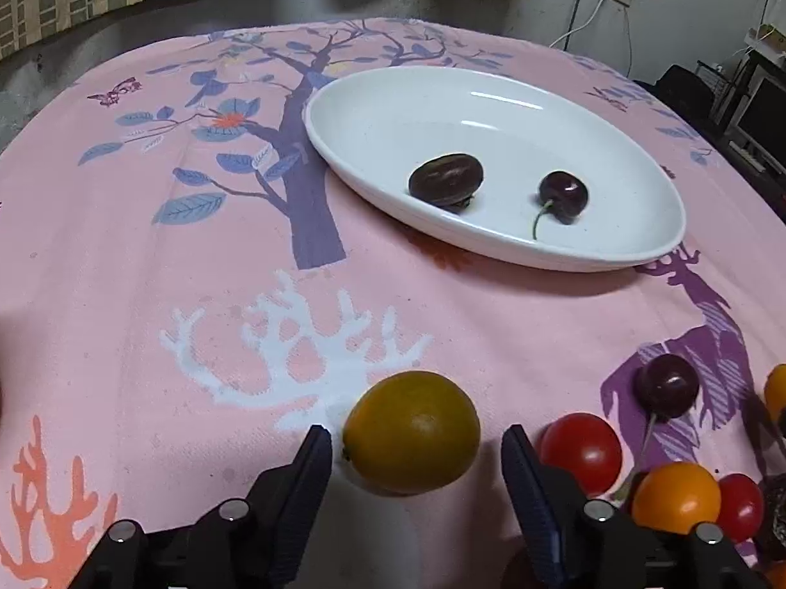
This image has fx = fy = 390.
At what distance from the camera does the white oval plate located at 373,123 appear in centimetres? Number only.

24.5

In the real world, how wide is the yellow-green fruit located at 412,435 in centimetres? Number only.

4.0

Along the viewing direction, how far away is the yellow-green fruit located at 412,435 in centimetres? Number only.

10.4

